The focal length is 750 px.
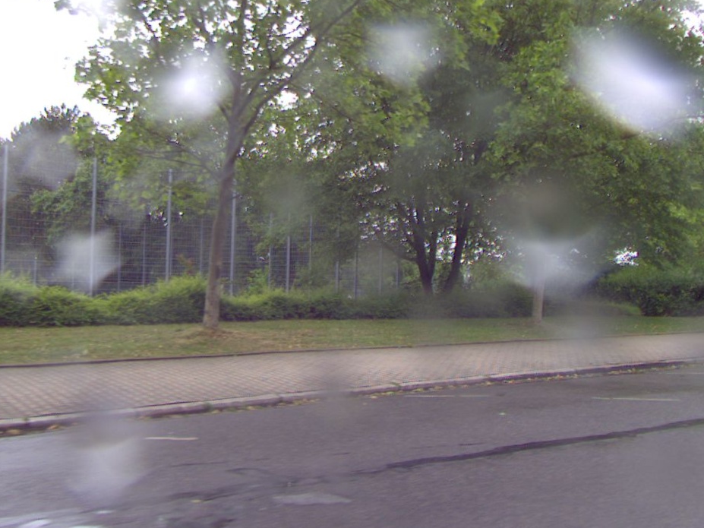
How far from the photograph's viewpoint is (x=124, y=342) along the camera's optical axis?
1232 centimetres

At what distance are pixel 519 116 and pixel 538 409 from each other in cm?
1210

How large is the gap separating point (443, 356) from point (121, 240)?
35343mm

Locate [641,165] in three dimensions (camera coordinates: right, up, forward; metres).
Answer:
(9.38, 3.12, 26.64)

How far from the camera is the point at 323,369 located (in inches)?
450

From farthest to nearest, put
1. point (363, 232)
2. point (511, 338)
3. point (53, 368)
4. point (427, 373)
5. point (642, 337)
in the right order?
point (363, 232) → point (642, 337) → point (511, 338) → point (427, 373) → point (53, 368)

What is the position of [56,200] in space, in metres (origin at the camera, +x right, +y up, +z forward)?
(-17.76, 3.69, 42.89)

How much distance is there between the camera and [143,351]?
11751 mm

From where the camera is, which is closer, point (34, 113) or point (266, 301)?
point (266, 301)

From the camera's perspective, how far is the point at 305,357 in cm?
1240

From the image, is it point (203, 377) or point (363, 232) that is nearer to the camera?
point (203, 377)

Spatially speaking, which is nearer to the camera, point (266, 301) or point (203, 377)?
point (203, 377)

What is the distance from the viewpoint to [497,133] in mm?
17993

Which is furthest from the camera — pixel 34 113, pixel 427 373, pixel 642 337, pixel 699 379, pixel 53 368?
pixel 34 113

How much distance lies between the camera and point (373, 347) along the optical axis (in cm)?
1429

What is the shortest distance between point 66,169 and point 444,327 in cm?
3562

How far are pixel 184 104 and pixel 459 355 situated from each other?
6591mm

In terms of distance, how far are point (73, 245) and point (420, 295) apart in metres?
27.8

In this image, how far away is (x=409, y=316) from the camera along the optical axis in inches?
794

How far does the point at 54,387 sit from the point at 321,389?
3487mm

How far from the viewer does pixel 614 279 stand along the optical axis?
37643mm

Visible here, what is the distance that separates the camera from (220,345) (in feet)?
42.6

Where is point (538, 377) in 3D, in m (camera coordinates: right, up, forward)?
(2.79, -1.68, 12.12)
